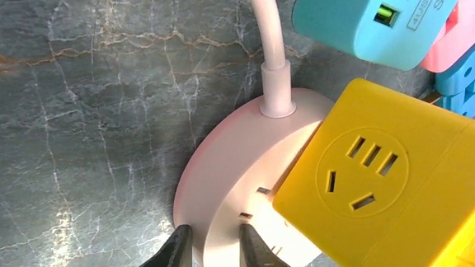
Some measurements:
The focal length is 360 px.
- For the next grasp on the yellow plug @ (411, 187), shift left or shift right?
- right
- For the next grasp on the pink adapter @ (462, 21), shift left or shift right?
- right
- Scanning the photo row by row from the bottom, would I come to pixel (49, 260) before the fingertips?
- yes
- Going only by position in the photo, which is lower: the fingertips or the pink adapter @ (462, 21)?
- the fingertips
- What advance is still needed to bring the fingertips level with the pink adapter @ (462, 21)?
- 8.3 cm
